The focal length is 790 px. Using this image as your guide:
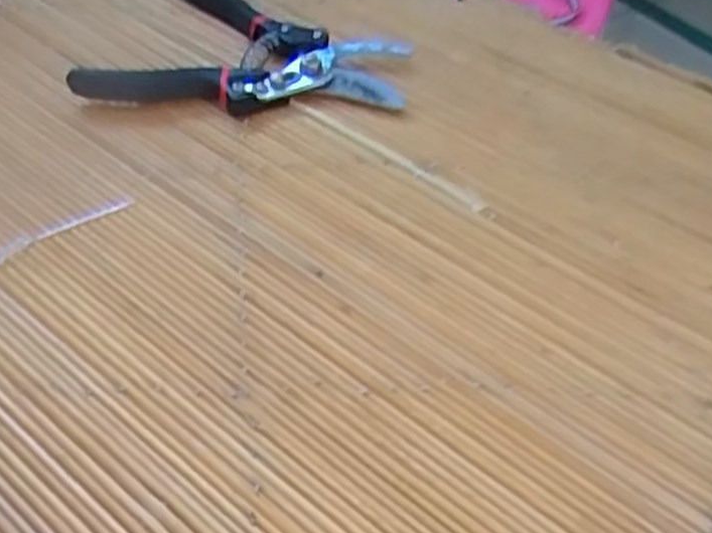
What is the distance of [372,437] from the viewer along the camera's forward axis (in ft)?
1.11

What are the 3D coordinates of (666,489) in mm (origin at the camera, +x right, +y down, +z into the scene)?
(121, 90, 335)

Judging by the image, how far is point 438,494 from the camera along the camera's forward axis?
0.32 m

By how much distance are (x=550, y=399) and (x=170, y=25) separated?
340 mm

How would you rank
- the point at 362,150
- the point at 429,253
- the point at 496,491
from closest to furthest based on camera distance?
1. the point at 496,491
2. the point at 429,253
3. the point at 362,150

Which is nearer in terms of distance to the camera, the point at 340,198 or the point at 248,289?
the point at 248,289

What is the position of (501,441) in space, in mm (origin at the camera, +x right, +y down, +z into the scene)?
(59, 75, 344)

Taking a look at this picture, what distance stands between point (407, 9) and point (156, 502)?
38.6cm

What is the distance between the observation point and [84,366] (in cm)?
34.5

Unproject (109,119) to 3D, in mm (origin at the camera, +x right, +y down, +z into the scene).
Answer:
(-148, -88, 459)

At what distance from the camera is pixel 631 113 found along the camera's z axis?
50.2 centimetres

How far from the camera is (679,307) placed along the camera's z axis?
404 mm

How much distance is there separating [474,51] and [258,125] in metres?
0.16

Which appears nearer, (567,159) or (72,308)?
(72,308)

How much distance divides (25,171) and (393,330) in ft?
0.73

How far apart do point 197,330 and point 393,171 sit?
0.15 meters

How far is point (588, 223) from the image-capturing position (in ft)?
1.44

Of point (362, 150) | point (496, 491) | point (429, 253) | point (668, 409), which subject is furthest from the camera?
point (362, 150)

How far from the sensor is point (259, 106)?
18.45 inches

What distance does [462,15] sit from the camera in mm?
560

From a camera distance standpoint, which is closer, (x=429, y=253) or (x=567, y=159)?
(x=429, y=253)

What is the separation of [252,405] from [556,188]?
0.712 feet

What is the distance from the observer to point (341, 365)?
1.179ft
